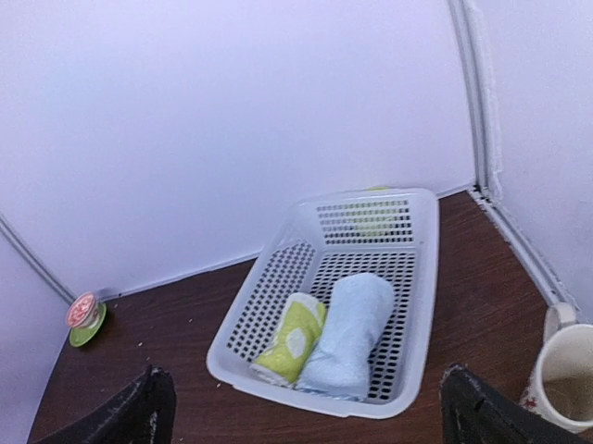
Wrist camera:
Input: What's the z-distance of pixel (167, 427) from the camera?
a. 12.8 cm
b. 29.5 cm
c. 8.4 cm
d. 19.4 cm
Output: c. 8.4 cm
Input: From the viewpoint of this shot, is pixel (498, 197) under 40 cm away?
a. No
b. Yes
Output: a. No
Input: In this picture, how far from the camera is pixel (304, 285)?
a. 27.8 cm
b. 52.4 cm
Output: b. 52.4 cm
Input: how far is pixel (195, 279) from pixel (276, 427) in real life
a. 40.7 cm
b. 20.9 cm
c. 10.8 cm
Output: a. 40.7 cm
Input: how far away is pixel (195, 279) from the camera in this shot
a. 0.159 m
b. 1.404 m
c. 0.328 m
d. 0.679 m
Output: d. 0.679 m
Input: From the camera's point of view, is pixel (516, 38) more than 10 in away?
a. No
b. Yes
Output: b. Yes
